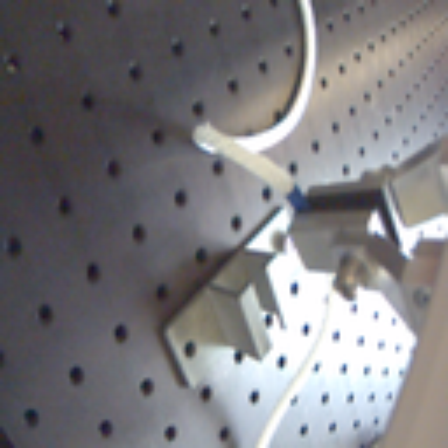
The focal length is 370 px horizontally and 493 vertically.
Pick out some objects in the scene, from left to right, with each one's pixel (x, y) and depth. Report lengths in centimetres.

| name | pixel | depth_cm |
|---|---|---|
| metal bracket | [232, 309] | 17.3 |
| white tube | [281, 131] | 20.9 |

